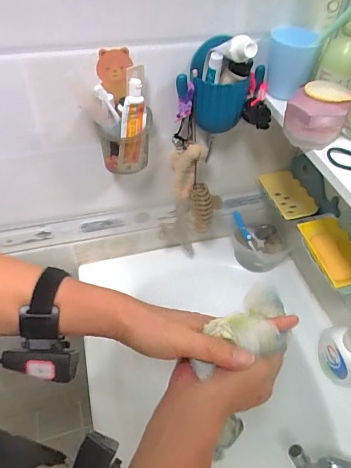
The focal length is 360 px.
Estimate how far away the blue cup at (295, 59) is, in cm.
54.6
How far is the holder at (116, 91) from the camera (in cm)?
53.4
